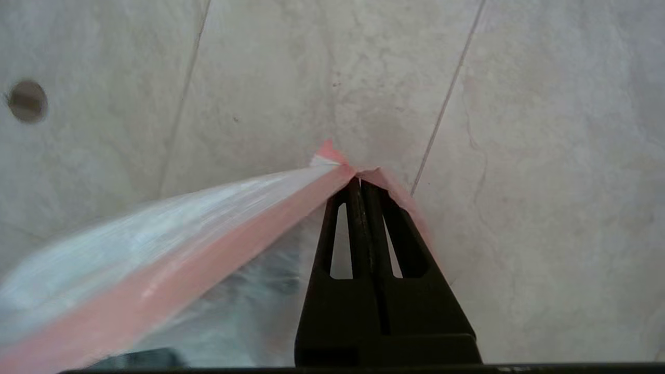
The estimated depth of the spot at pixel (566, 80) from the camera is 0.35 meters.
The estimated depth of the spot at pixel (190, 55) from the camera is 0.42 meters.
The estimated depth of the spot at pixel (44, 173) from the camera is 0.47 meters.
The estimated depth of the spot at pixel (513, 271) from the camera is 0.37 meters.
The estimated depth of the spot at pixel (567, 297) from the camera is 0.36 meters.
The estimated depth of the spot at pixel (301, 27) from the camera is 0.40 meters.
